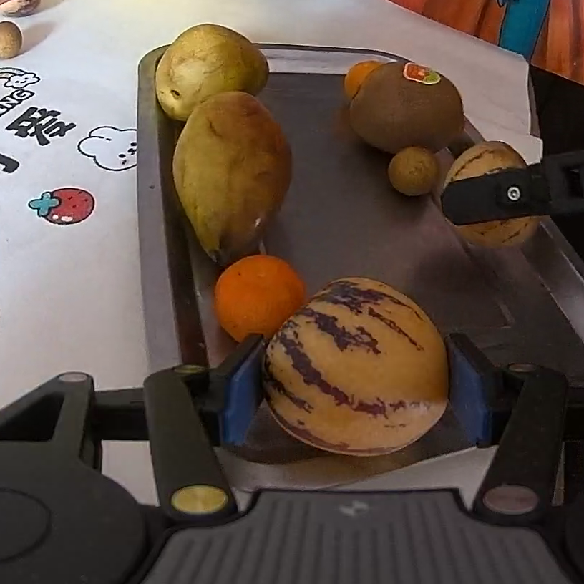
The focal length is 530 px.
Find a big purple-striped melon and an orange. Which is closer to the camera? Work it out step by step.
Big purple-striped melon: at (356, 364), depth ≈ 12.0 cm
Orange: at (258, 298), depth ≈ 17.6 cm
Depths: 12.0 < 17.6
Closer to the camera: big purple-striped melon
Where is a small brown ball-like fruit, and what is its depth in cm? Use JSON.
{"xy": [3, 41], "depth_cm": 28.2}
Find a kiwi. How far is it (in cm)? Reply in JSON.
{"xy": [406, 107], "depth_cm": 28.1}
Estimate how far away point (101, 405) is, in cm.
8.6
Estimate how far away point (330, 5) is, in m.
0.511
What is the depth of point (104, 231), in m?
0.210
